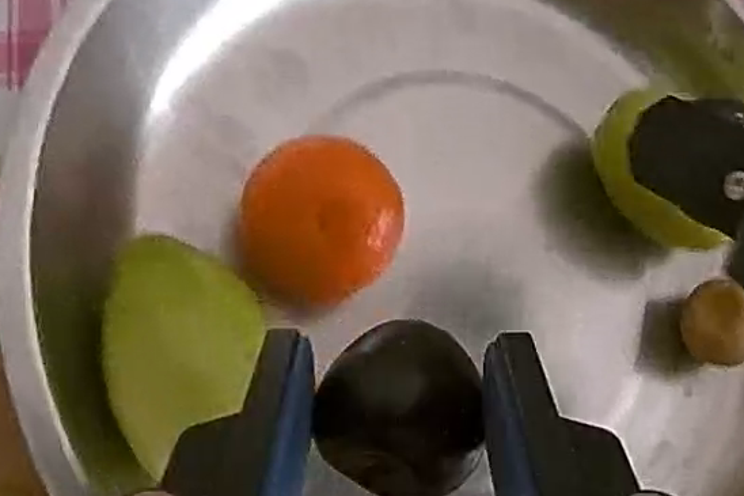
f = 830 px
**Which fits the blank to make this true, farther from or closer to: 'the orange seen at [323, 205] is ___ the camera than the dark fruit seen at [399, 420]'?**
farther from

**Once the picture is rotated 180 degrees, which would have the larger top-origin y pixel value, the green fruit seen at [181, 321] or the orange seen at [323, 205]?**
the orange

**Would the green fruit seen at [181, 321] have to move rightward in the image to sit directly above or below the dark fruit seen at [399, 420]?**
yes

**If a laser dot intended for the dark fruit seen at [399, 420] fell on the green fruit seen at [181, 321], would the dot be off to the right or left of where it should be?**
left

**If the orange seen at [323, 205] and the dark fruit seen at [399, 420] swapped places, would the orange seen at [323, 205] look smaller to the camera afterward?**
no

